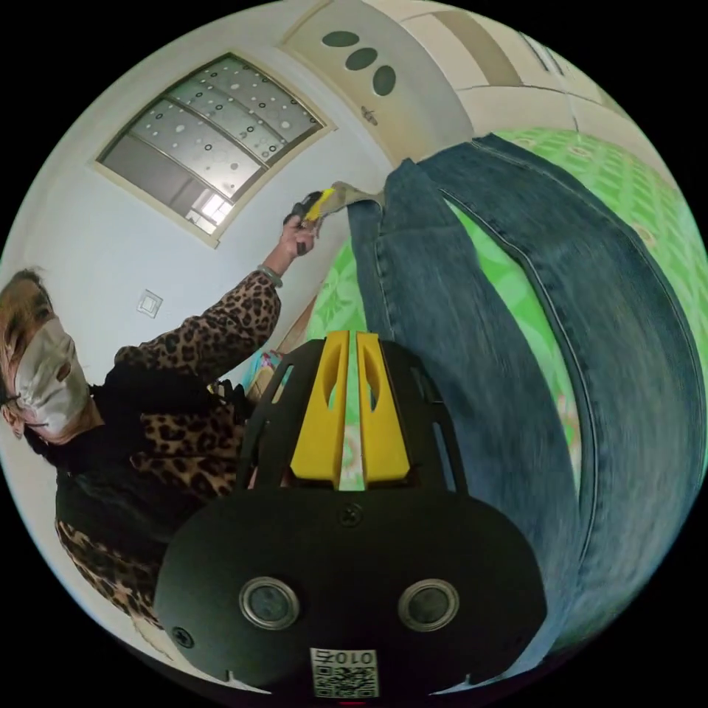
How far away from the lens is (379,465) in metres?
0.063

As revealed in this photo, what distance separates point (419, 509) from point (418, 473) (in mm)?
15

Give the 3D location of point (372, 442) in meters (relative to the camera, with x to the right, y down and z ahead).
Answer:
(0.006, 0.028, 0.069)

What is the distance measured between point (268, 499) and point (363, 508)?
0.026m

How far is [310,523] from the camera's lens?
0.042 m

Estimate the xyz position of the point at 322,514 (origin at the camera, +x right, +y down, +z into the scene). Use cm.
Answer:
(-0.9, 4.0, 4.4)

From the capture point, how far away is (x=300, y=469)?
0.060 meters

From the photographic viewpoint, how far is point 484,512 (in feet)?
0.138

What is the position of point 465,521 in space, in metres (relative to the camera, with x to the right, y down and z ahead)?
(0.030, 0.043, 0.041)

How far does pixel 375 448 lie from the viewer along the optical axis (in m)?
0.067

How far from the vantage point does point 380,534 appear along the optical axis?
0.040 meters

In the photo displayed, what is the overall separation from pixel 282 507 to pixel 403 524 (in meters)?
0.032

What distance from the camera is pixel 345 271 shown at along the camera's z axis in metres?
0.387

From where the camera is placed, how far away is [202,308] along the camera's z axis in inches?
64.56

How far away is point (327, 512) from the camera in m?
0.045
